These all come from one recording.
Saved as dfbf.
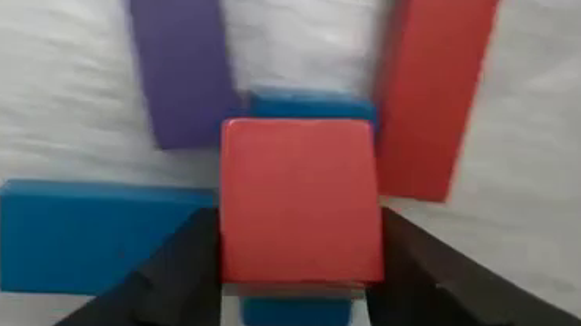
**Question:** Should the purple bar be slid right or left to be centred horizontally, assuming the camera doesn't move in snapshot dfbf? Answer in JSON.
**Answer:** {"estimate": "right"}

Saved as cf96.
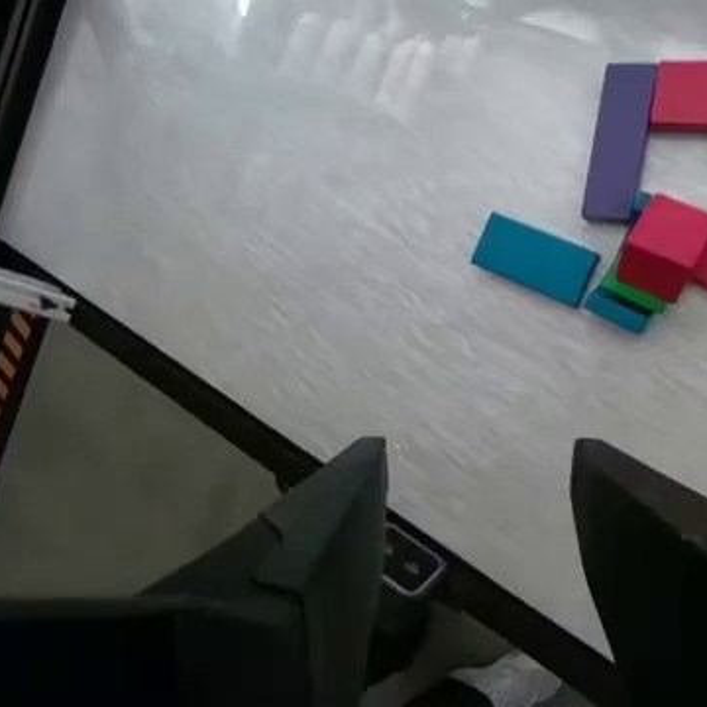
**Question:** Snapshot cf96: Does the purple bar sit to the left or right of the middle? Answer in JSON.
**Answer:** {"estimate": "right"}

